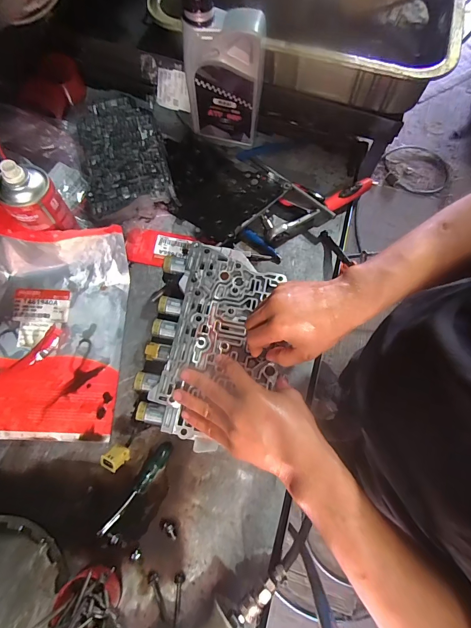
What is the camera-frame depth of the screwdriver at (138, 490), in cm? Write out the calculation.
Edges: (168, 441), (105, 536)
Real size parallel to the image plane ≈ 15.4 cm
Size in pixels = sqrt((168 - 105)^2 + (536 - 441)^2) = 114 px
Focal length ≈ 350 px
Distance = focal length * real size / size in pixels = 350 * 15.4 / 114 = 47.3 cm
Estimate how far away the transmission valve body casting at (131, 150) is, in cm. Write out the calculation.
Edges: (103, 97), (127, 207)
Real size parallel to the image plane ≈ 19.8 cm
Size in pixels = sqrt((127 - 103)^2 + (207 - 97)^2) = 113 px
Distance = focal length * real size / size in pixels = 350 * 19.8 / 113 = 61.3 cm
